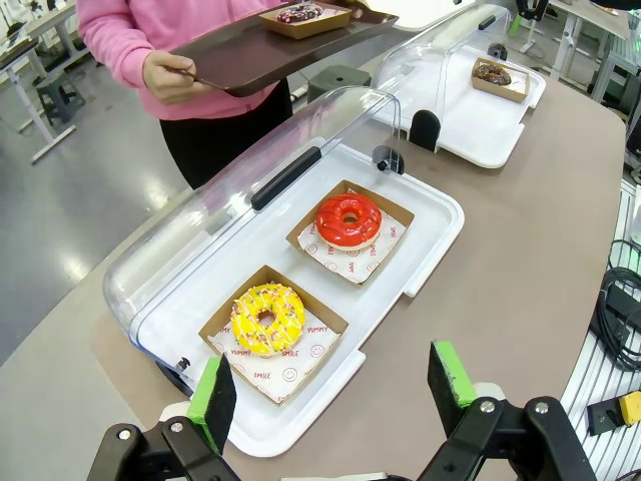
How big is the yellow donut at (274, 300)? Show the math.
Physical size ≈ 9.1 cm
Edge pixels: (230, 319), (303, 319)
Size in the image = 303 - 230 = 73 px
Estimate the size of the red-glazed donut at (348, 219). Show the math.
Physical size ≈ 9.0 cm
Edge pixels: (316, 221), (381, 221)
Size in the image = 381 - 316 = 65 px
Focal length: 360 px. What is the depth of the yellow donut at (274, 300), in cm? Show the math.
Distance = focal length · physical size / size in the image = 360 · 9.1 / 73 = 44.9 cm
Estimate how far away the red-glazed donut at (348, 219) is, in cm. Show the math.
Distance = focal length · physical size / size in the image = 360 · 9.0 / 65 = 49.8 cm
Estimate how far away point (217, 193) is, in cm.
35.9
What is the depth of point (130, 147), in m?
2.083
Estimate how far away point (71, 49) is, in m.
2.799
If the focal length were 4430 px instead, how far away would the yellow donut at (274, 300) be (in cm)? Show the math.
Distance = focal length · physical size / size in the image = 4430 · 9.1 / 73 = 552.2 cm
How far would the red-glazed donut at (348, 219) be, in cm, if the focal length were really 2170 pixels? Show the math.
Distance = focal length · physical size / size in the image = 2170 · 9.0 / 65 = 300.5 cm
